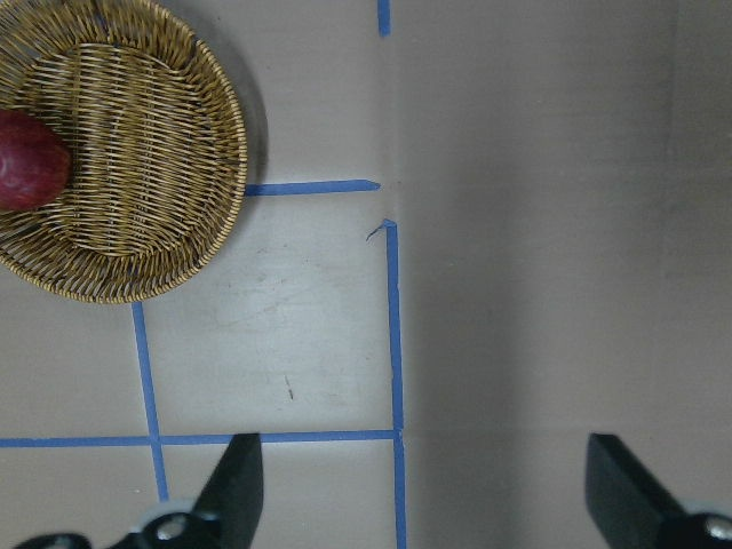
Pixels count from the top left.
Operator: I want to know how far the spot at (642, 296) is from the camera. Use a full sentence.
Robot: The z-distance from the camera to the spot at (642, 296) is 0.476m.
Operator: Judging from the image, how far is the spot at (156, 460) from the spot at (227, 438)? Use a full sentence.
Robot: The direct distance between the spot at (156, 460) and the spot at (227, 438) works out to 0.078m.
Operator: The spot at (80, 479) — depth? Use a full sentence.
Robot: Seen from the camera, the spot at (80, 479) lies at a depth of 0.537m.
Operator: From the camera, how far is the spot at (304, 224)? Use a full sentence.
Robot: The range from the camera to the spot at (304, 224) is 0.470m.
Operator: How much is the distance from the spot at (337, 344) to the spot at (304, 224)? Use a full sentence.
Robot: As the crow flies, the spot at (337, 344) to the spot at (304, 224) is 0.115m.
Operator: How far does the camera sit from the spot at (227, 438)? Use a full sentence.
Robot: The distance between the camera and the spot at (227, 438) comes out to 0.519m.
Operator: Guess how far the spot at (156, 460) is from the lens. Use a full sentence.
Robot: From the viewpoint of this photo, the spot at (156, 460) is 0.529m away.
